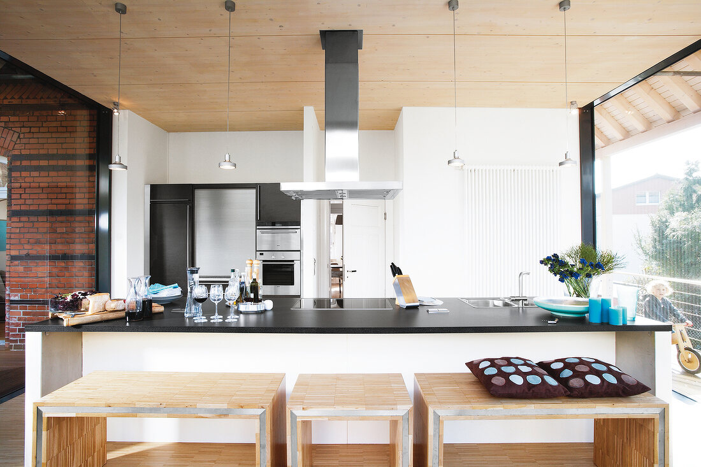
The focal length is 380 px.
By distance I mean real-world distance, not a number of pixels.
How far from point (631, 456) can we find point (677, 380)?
5.32 feet

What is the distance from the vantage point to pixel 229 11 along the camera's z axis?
2.60m

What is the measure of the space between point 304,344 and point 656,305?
2975 mm

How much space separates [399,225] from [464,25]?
2.42 m

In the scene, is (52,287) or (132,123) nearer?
(52,287)

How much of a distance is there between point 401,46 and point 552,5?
1067 millimetres

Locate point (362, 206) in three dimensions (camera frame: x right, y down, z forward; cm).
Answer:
(16, -37, 532)

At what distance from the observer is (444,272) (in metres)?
4.43

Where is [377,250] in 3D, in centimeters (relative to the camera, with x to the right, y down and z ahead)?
(38, 23, 535)

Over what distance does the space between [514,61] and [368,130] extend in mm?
2309

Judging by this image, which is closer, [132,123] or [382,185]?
[382,185]

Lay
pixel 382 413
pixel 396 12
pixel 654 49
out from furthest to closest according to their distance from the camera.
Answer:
pixel 654 49 > pixel 396 12 > pixel 382 413

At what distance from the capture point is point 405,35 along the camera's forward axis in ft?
9.54

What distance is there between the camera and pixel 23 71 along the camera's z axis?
10.8 feet

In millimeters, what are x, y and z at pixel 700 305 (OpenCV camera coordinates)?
(2568, 529, 2809)

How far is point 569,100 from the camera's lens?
4199 millimetres

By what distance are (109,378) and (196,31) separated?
7.95 feet

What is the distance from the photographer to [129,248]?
4406 mm

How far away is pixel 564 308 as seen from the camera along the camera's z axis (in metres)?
2.18

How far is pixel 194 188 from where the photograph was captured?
4824 millimetres

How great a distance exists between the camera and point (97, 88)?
3824 mm

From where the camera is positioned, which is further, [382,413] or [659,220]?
[659,220]

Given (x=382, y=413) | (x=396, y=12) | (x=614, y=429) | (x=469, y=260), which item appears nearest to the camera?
(x=382, y=413)
